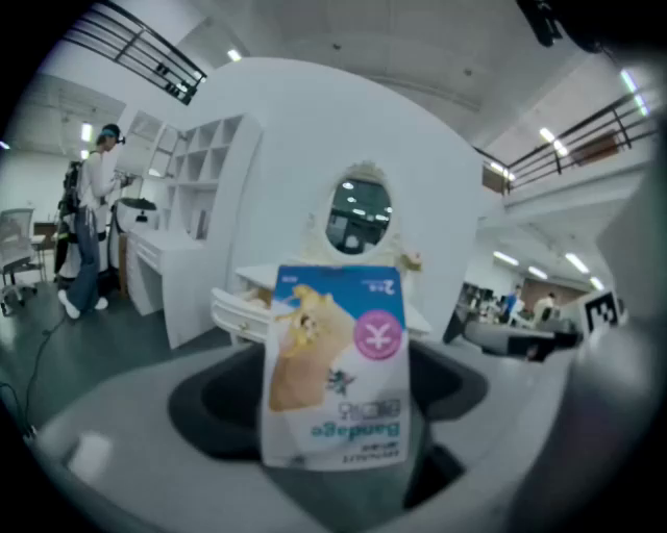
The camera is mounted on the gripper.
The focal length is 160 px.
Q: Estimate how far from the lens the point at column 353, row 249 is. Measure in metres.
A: The point at column 353, row 249 sits about 1.022 m away.
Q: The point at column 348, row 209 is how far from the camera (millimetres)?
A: 1007 mm or so.
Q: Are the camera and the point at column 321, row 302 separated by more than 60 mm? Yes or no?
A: yes
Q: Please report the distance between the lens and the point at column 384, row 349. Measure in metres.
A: It's 0.074 m away.
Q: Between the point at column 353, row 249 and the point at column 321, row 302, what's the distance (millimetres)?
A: Around 955 mm, point to point.
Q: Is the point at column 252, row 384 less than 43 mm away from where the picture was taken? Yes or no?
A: no
